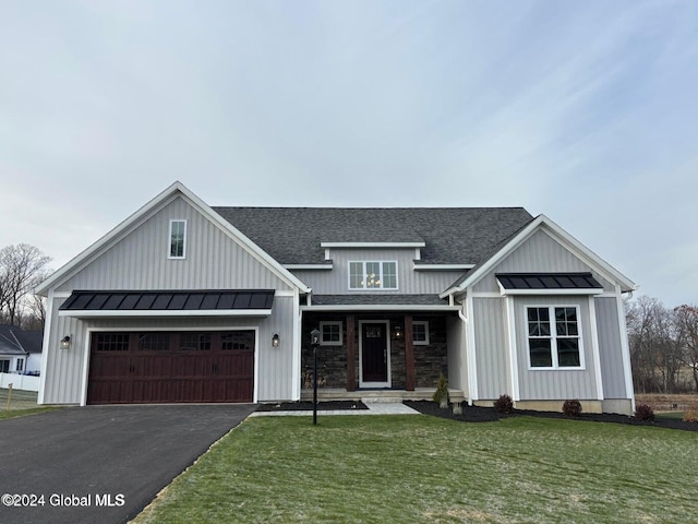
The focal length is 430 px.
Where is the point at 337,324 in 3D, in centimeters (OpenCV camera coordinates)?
(-42, 230, 1563)

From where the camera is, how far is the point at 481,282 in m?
13.3

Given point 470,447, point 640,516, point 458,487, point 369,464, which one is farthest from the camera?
point 470,447

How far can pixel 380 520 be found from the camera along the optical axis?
3902 mm

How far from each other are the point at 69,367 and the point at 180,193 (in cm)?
628

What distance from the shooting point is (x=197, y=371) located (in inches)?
523

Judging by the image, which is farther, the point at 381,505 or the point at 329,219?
the point at 329,219

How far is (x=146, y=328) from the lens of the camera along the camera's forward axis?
1324cm

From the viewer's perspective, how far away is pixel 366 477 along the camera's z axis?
538 centimetres

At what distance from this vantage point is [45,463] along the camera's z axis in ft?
20.6

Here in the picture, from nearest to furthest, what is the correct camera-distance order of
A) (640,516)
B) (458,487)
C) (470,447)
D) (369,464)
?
(640,516)
(458,487)
(369,464)
(470,447)

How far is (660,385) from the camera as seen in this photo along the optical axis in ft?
109

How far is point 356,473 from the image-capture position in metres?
5.57

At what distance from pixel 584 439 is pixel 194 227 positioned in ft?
39.4

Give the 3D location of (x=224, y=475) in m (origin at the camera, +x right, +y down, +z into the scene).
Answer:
(-1.58, 2.69, 5.38)

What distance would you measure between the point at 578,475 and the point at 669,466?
195 centimetres

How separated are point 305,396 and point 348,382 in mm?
1436

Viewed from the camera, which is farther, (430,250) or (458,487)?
(430,250)

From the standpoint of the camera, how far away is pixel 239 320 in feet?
43.8

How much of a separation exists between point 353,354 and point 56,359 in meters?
9.13

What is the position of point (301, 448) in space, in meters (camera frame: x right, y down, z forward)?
(-0.79, 3.10, 7.11)

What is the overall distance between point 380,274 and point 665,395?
25.7 meters
